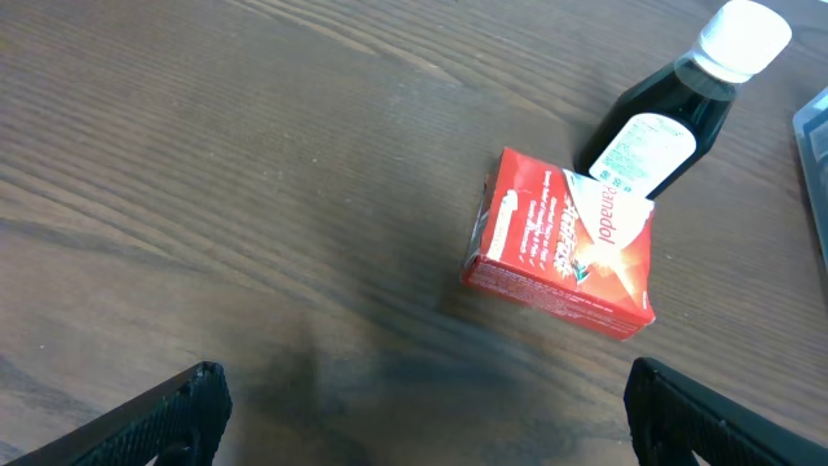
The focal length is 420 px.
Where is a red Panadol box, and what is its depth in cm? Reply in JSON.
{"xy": [559, 251], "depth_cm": 19.5}
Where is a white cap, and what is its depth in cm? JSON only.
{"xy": [745, 34], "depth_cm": 17.3}
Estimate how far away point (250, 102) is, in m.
0.247
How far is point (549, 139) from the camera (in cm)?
27.8
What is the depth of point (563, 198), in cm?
20.9
